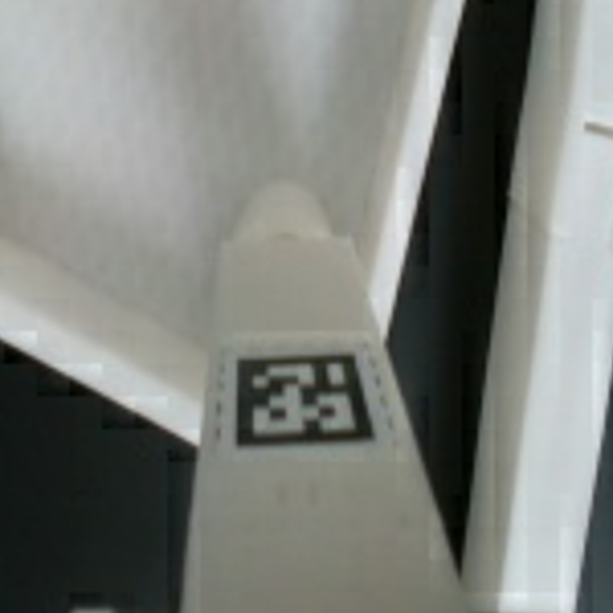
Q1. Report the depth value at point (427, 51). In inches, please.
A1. 5.9 inches

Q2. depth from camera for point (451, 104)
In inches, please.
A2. 7.2 inches

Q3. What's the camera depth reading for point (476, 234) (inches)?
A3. 7.4 inches

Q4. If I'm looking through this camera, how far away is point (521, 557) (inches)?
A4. 6.7 inches

